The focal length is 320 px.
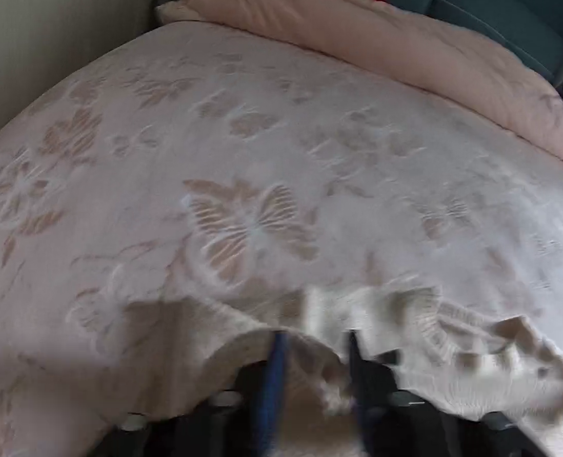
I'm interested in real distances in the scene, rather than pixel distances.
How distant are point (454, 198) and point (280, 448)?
1.369 feet

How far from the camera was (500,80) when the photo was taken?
2.764 ft

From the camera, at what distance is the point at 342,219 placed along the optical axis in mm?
331

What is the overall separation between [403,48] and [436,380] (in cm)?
82.3

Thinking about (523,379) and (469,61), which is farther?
(469,61)

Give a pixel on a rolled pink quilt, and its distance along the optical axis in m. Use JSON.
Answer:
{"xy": [368, 42], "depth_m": 0.710}

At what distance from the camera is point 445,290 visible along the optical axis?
11.74 inches

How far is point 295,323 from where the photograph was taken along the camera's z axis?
22.6 centimetres

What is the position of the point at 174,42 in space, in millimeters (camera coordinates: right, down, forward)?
(-239, -403, 574)

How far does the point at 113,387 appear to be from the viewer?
17.4 centimetres

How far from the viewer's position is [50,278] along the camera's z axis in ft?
0.682

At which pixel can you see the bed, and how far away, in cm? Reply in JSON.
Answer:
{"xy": [265, 140], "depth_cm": 39.4}

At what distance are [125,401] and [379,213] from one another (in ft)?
1.028

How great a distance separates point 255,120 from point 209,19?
1.709 feet

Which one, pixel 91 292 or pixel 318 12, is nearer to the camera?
pixel 91 292

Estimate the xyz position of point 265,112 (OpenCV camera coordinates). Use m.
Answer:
(-0.026, -0.169, 0.441)

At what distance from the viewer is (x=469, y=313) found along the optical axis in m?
0.285

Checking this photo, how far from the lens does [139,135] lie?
1.132ft
